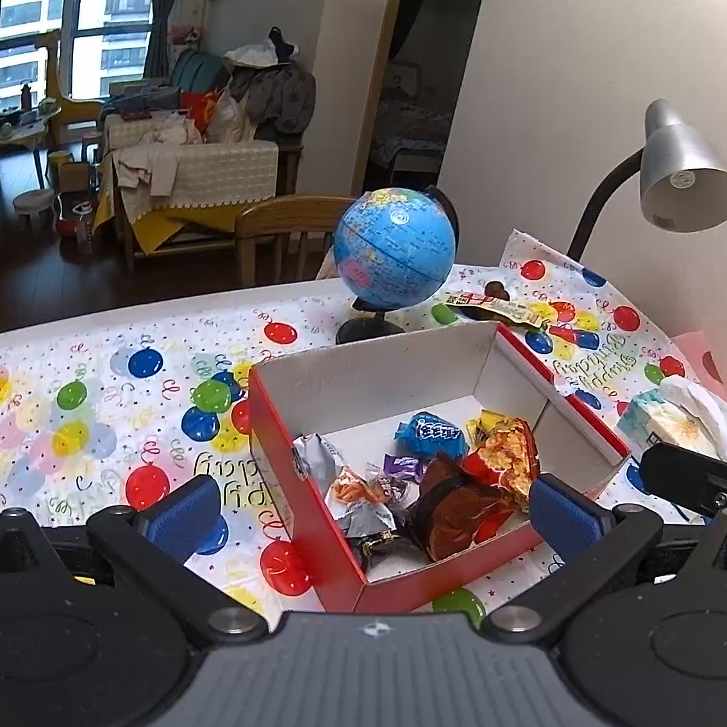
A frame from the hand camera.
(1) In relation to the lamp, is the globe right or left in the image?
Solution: left
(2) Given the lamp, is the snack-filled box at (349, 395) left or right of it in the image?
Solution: left
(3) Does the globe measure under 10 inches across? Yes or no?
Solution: yes
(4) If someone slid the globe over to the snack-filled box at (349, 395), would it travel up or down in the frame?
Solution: down
